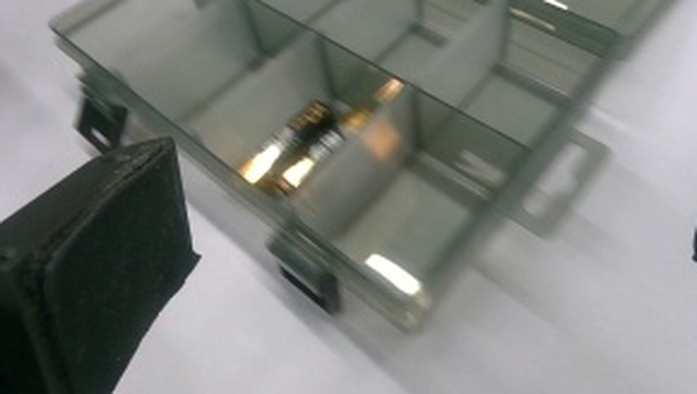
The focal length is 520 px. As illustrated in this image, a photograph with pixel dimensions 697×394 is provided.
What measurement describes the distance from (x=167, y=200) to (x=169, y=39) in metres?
0.150

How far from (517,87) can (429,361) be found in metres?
0.125

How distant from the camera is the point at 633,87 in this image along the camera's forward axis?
215 millimetres

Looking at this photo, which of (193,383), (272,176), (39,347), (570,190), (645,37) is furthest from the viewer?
(645,37)

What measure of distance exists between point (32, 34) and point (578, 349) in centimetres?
30.8

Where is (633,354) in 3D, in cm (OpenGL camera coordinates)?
(9.1, -5.1, -16.2)

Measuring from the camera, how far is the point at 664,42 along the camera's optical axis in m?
0.225

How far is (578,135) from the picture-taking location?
0.550ft

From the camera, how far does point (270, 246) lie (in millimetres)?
172

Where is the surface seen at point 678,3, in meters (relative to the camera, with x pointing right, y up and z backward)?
(0.164, 0.096, -0.237)

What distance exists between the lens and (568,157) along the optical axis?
6.56 inches

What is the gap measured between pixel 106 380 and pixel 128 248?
17 millimetres

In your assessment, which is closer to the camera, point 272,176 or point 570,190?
point 570,190

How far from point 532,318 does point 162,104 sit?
17.1 centimetres

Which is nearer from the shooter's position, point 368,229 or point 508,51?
point 368,229

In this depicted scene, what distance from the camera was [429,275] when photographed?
0.148 metres

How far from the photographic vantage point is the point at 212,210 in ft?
0.708

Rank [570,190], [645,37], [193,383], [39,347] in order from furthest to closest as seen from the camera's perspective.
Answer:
[645,37]
[193,383]
[570,190]
[39,347]

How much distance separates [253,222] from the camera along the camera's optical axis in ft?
0.687

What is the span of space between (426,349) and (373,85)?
98 mm

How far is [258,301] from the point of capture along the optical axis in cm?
19.3

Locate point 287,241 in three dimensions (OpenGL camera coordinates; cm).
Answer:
(-1.9, -1.4, -16.7)

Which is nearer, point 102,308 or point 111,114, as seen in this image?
point 102,308
